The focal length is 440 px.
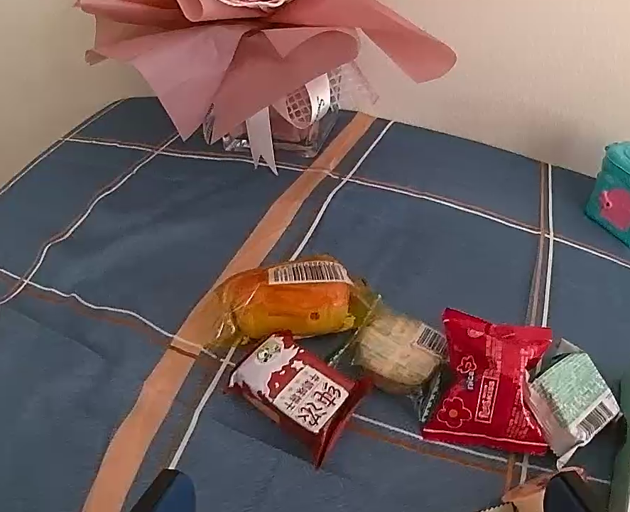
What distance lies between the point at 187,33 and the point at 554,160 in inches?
16.97

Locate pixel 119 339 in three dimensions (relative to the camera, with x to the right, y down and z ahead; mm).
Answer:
(-143, 54, 292)

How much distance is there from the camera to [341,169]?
1.451 ft

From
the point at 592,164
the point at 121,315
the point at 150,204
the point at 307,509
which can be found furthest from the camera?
the point at 592,164

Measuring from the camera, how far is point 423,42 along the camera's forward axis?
0.326 m

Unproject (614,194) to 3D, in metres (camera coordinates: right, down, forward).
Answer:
(0.295, -0.078, 0.365)

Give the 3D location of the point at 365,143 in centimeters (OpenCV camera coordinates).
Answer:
(5.4, -13.0, 48.7)

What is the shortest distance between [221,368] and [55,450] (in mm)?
129

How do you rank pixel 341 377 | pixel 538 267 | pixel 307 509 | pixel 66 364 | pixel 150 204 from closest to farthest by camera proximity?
pixel 307 509
pixel 341 377
pixel 66 364
pixel 538 267
pixel 150 204

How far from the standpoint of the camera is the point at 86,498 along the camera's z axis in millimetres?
206

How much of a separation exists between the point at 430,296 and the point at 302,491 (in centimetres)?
17.0

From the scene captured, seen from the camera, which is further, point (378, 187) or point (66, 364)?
point (378, 187)

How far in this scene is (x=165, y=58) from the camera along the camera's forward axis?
304 mm

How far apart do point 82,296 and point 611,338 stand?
16.85 inches

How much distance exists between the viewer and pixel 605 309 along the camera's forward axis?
0.304 metres

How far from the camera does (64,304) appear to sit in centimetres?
32.0

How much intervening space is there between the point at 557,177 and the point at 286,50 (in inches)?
14.10

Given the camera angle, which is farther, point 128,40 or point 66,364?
point 128,40

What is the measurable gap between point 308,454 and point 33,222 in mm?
394

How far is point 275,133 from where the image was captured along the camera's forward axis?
1.517 feet

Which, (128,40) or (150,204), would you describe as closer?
(128,40)

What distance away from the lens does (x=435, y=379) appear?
9.87 inches

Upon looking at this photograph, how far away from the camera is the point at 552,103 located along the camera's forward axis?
1.447 ft
